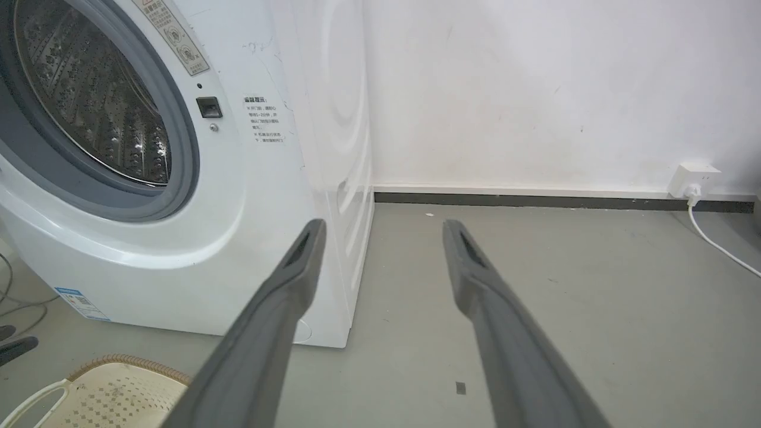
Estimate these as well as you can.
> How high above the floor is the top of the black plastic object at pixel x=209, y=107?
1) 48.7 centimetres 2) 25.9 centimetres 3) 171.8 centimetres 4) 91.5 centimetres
1) 48.7 centimetres
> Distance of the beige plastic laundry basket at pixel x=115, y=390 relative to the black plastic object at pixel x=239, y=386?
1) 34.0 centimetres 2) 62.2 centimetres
2) 62.2 centimetres
